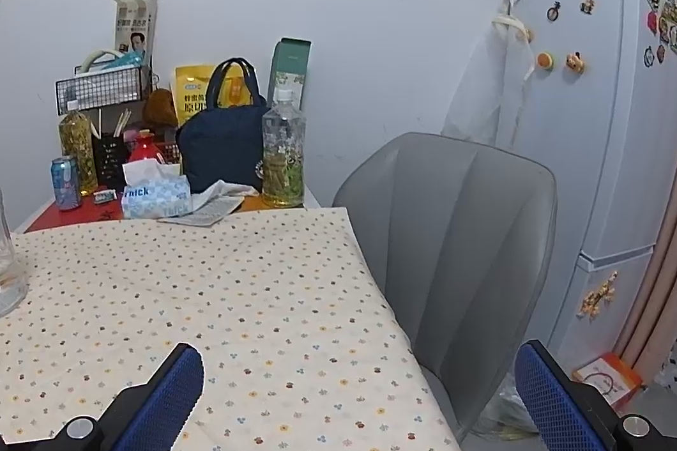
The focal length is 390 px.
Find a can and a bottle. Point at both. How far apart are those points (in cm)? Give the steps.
Can: pixel (64, 168), depth ≈ 66.7 cm
Bottle: pixel (284, 122), depth ≈ 72.3 cm
Offset across the image ≈ 49.7 cm
Depth offset = 72.3 − 66.7 = 5.6 cm
Distance = √(offset across the image² + depth offset²) = √(49.7² + 5.6²) = 50.0 cm
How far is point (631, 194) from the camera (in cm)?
94.4
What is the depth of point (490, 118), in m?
1.280
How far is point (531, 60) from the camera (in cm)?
106.6
